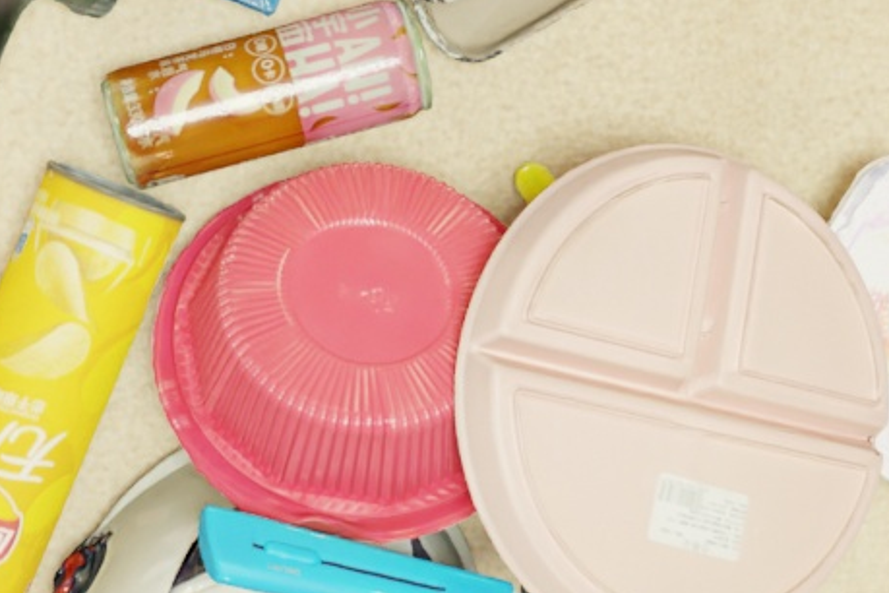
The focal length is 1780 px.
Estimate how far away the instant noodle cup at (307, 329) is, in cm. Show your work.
Edges: (350, 162), (353, 539)
Actual size ~ 16.9 cm
Size in pixels = sqrt((353 - 350)**2 + (539 - 162)**2) = 377 px
Distance = focal length * actual size / size in pixels = 1780 * 16.9 / 377 = 79.8 cm
